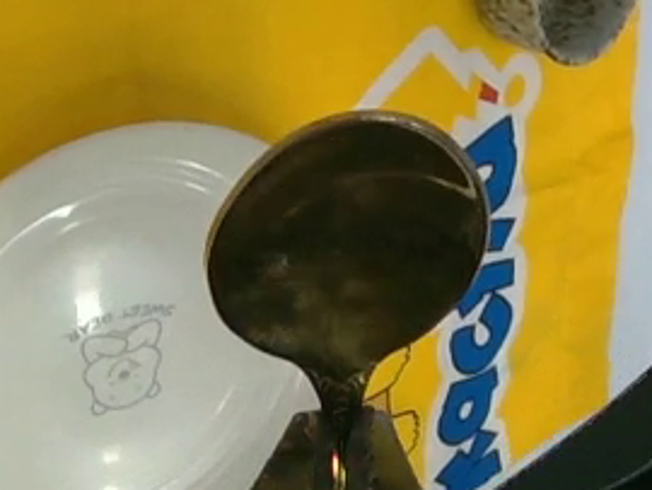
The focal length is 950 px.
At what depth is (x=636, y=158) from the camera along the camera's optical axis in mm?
542

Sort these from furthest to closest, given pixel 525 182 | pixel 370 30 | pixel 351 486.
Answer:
1. pixel 525 182
2. pixel 370 30
3. pixel 351 486

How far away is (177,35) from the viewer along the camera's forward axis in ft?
1.110

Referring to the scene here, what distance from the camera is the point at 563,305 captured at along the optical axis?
548 millimetres

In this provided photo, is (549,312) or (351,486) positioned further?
(549,312)

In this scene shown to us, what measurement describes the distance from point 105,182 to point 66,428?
0.100m

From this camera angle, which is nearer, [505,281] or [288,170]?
[288,170]

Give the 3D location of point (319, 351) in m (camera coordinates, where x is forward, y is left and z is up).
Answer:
(0.125, 0.001, -0.014)

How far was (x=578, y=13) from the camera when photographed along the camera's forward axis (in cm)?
44.2

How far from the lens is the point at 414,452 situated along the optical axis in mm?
508

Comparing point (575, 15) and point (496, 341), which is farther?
point (496, 341)

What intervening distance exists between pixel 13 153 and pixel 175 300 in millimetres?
90

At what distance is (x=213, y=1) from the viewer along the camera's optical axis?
0.343 m

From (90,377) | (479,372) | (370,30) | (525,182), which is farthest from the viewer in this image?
(479,372)

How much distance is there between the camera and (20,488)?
1.166 ft

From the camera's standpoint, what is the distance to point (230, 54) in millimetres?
354

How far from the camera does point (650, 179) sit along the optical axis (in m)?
0.562

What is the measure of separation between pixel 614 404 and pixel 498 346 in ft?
1.162

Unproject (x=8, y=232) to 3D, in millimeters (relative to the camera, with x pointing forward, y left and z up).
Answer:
(313, 105, 4)

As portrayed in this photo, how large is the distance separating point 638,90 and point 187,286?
28.8cm

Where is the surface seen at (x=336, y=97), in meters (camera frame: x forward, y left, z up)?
(0.393, -0.005, 0.060)

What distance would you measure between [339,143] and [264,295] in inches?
0.88

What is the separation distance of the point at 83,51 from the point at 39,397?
127 millimetres
